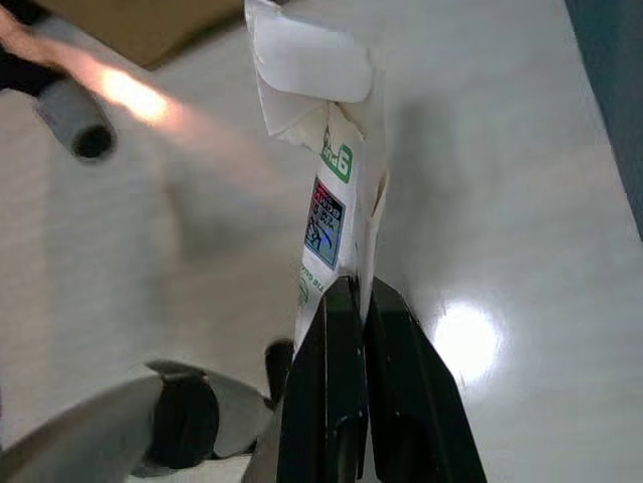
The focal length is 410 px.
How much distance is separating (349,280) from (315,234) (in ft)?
0.14

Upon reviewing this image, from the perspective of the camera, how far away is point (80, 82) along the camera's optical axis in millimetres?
840

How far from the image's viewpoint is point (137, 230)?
786 mm

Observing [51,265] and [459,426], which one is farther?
[51,265]

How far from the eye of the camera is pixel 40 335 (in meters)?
0.82

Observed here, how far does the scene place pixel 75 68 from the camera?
852 millimetres

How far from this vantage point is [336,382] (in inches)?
2.68

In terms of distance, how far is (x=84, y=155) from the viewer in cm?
81.2

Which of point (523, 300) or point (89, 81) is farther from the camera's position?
point (89, 81)

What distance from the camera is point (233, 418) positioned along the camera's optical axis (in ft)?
1.19

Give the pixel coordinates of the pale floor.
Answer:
[521, 201]

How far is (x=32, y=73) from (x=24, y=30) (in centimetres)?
16.5

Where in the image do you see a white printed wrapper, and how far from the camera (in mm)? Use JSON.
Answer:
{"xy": [327, 150], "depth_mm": 125}

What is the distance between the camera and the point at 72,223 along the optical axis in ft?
2.69

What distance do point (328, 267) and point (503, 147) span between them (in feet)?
1.74

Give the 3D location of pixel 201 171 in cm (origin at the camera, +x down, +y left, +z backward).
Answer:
(-12.2, 23.0, -76.7)

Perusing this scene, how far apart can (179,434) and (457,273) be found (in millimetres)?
408

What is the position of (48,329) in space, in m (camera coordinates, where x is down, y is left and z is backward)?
(0.189, 0.554, -0.816)

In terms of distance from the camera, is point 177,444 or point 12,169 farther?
point 12,169
